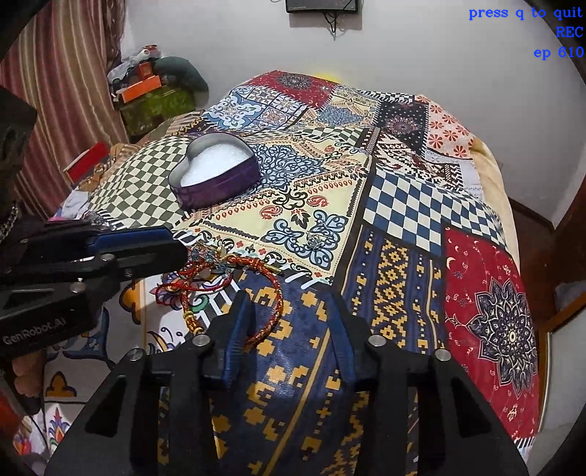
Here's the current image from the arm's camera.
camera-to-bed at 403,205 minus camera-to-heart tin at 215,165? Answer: -4.3 cm
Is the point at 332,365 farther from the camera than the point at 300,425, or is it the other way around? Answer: the point at 332,365
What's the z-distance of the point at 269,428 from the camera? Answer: 7.3 cm
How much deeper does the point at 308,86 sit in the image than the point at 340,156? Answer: 29.9 cm
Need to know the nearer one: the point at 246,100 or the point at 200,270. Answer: the point at 200,270
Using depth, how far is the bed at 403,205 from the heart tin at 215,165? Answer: 20.4 cm
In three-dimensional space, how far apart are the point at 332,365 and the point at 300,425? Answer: 3.6 cm
